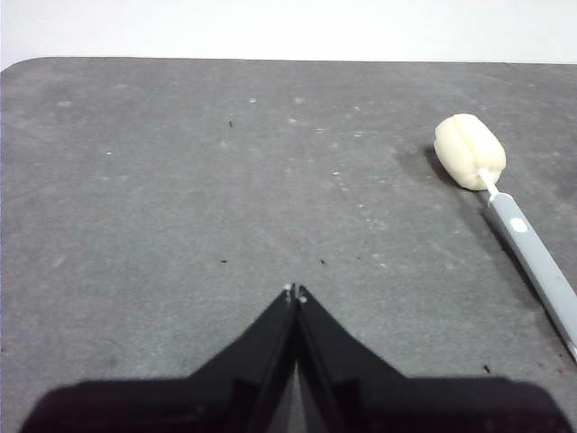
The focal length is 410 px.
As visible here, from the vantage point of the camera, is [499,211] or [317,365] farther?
[499,211]

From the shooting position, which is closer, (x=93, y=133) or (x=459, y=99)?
(x=93, y=133)

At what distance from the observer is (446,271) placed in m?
0.298

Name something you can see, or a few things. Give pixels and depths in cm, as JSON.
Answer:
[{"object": "brush", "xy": [505, 211], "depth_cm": 32.8}]

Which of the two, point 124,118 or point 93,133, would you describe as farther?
point 124,118

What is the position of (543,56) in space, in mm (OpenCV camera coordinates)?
(453, -294, 751)

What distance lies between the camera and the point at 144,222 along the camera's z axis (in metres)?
0.328

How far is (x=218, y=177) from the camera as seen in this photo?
0.388 m

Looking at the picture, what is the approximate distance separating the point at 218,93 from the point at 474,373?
1.543 feet

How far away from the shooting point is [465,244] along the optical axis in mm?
326

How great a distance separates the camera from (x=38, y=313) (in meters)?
0.253

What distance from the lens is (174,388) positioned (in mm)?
56

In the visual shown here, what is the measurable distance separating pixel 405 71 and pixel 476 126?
0.332m

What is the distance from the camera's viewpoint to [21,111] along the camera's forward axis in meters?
0.488

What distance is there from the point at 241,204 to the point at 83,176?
0.499 feet

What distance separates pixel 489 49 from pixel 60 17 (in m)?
0.713

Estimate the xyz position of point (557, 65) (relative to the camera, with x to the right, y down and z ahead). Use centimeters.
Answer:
(48.2, -27.9, 75.5)

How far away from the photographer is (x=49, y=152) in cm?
41.2
